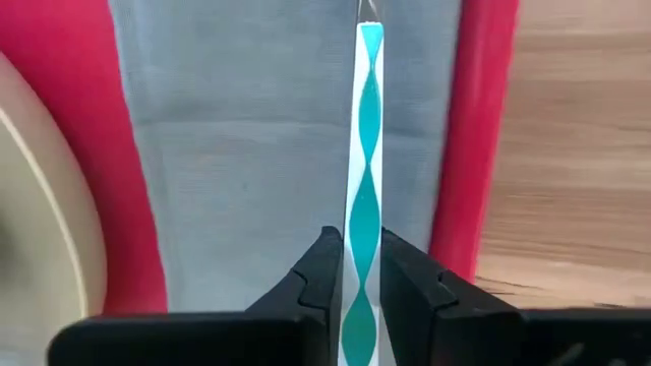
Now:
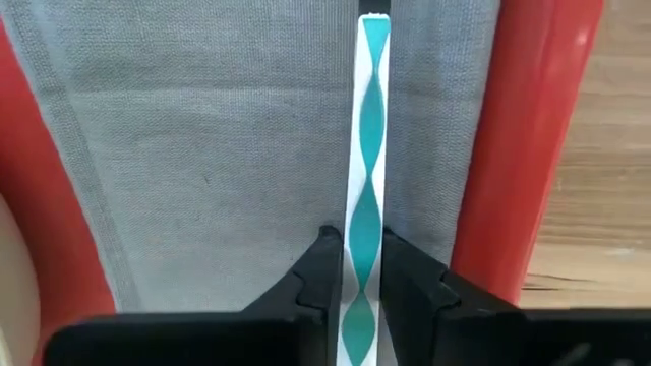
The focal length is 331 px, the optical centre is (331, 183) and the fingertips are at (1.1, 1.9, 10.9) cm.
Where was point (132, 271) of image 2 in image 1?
[184, 267]
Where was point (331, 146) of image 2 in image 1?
[339, 165]
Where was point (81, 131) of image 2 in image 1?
[160, 151]
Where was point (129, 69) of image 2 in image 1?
[201, 108]
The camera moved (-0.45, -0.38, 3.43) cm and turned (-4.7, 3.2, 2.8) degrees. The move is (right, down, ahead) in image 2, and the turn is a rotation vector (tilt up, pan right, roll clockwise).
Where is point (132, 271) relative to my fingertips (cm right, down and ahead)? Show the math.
In image 1: (184, 267)
Lens distortion: small
Without the rotation = (184, 267) rotated by (4.7, -3.2, -2.8) degrees = (168, 248)
Disparity in x = 168 − 132 = 36 px
Pixels from centre = 168 − 331 = -163 px
Depth = (focal length × move right − pixels from centre × move ahead) / disparity = (331 × (-0.45) − (-163) × 3.43) / 36 = (-148.95 − (-559.09)) / 36 = 410.14 / 36 = 11.4 cm
Right of the camera = (x − centre x) × depth / focal length = (132 − 331) × 11.4 / 331 = -6.9 cm
Down from the camera = (y − centre y) × depth / focal length = (271 − 183) × 11.4 / 331 = 3.0 cm
Offset = (right, down, depth) − fingertips = (-6.9, 3.0, 11.4) − (1.1, 1.9, 10.9) = (-8.0, 1.1, 0.5) cm
Would closing now pinch that exact spot? no
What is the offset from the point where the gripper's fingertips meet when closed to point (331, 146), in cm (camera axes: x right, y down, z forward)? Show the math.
In image 1: (339, 165)
Lens distortion: small
Without the rotation = (339, 165) rotated by (4.7, -3.2, -2.8) degrees = (319, 138)
Disparity in x = 319 − 331 = -12 px
Pixels from centre = 319 − 331 = -12 px
Depth = (focal length × move right − pixels from centre × move ahead) / disparity = (331 × (-0.45) − (-12) × 3.43) / (-12) = (-148.95 − (-41.16)) / (-12) = -107.79 / (-12) = 9.0 cm
Right of the camera = (x − centre x) × depth / focal length = (331 − 331) × 9.0 / 331 = 0.0 cm
Down from the camera = (y − centre y) × depth / focal length = (146 − 183) × 9.0 / 331 = -1.0 cm
Offset = (right, down, depth) − fingertips = (0.0, -1.0, 9.0) − (1.1, 1.9, 10.9) = (-1.1, -2.9, -1.9) cm
Would closing now pinch that exact spot? no
